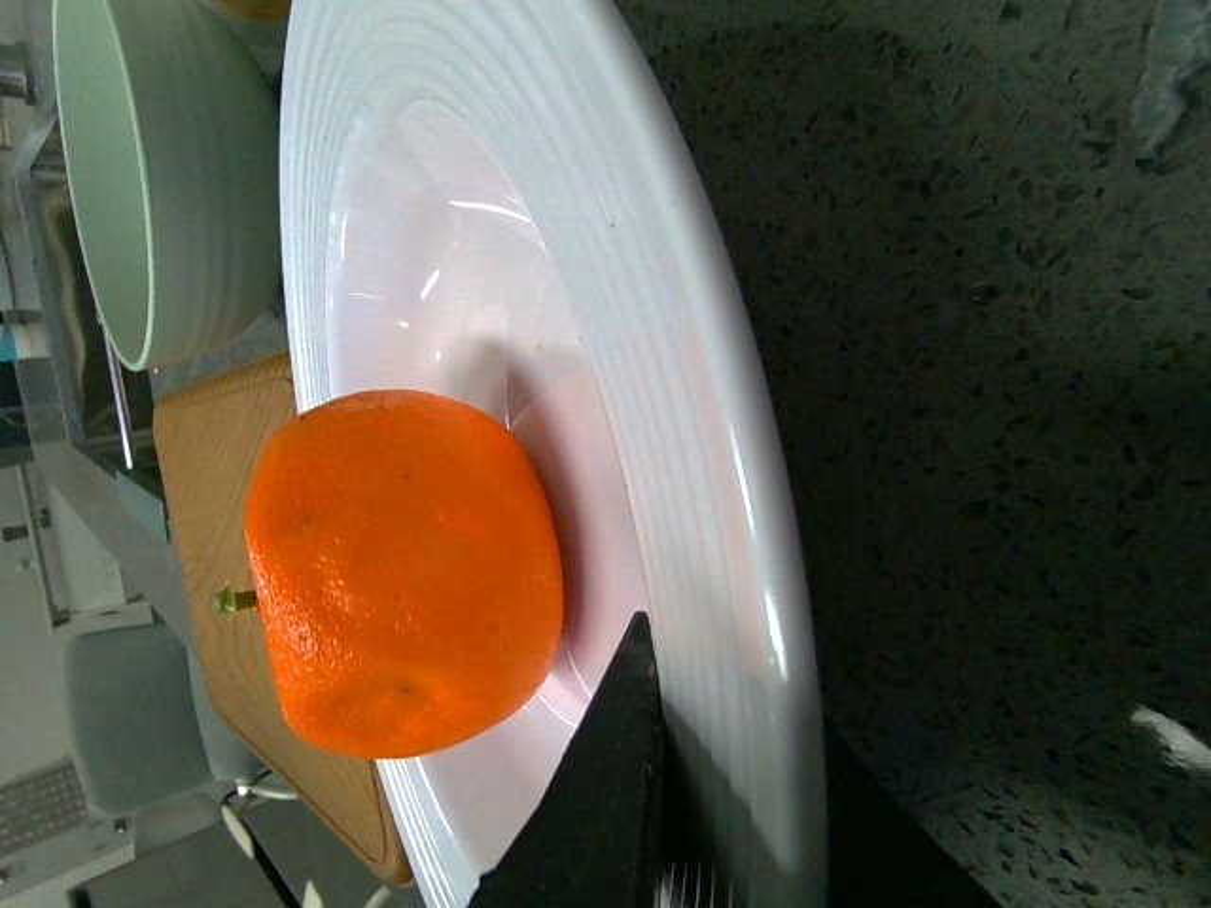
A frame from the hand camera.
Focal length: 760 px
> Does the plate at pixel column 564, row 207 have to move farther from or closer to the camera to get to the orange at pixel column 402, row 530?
farther
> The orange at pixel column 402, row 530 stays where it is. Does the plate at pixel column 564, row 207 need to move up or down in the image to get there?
down
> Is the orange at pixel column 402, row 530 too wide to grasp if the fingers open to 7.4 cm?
no
